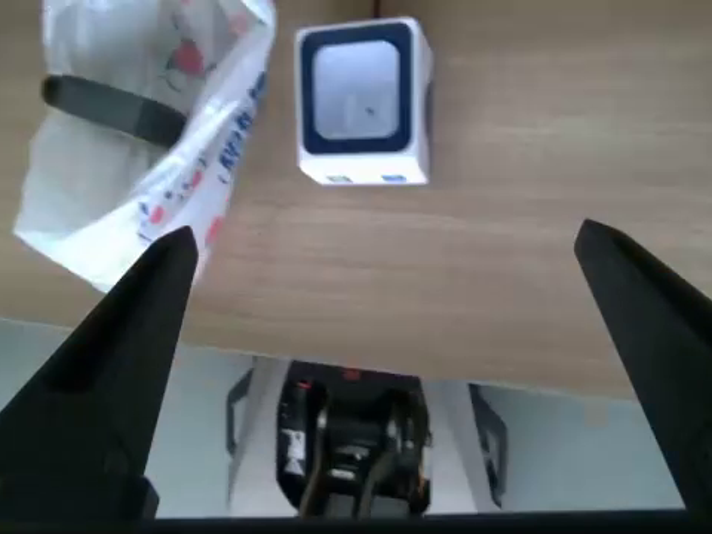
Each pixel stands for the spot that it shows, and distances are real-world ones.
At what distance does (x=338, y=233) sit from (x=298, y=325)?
0.09 m

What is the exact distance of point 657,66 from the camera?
13.85 inches

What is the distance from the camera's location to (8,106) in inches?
20.21

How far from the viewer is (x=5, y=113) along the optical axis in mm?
515

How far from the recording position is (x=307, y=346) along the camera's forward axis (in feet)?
1.38

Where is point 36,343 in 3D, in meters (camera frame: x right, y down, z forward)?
(-0.938, 0.224, 1.403)

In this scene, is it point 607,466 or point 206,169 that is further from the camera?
point 607,466

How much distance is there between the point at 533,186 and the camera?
0.37 m

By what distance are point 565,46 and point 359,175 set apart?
0.18 meters

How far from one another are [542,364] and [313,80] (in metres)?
0.27

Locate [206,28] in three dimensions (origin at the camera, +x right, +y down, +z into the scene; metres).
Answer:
(-0.132, -0.211, 0.425)

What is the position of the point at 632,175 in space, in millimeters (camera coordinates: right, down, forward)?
(201, -67, 356)

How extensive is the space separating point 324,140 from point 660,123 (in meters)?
0.24

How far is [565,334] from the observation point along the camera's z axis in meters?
0.37

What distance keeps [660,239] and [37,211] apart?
502 mm

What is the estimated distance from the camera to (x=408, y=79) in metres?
0.34

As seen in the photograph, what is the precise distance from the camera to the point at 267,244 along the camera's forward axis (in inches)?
16.98

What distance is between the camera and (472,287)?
38.5 centimetres

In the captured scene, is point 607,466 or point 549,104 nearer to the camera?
point 549,104

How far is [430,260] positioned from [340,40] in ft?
0.59
